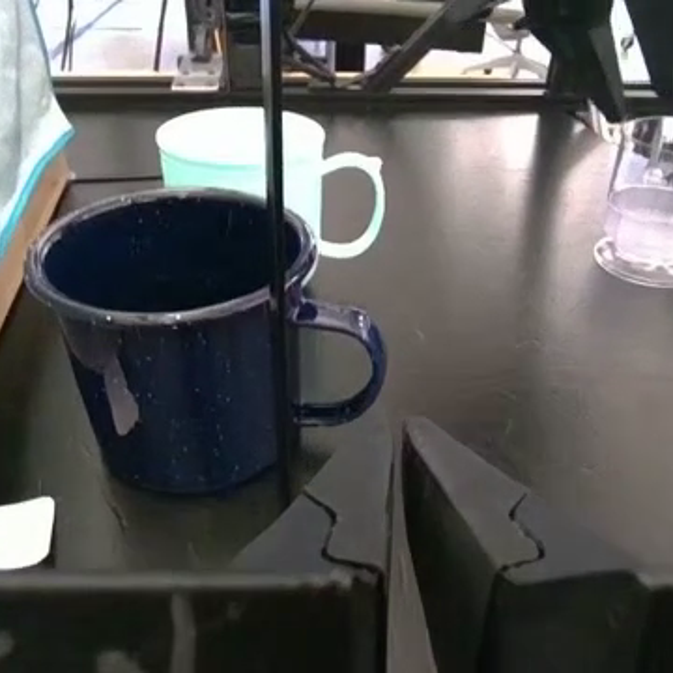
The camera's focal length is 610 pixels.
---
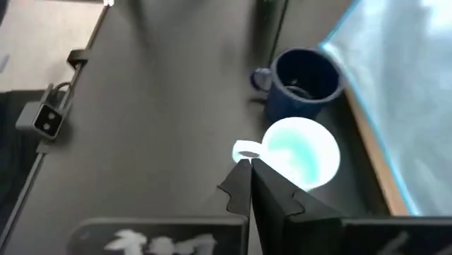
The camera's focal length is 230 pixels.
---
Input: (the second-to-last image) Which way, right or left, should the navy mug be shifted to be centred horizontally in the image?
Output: right
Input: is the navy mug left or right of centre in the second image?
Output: right
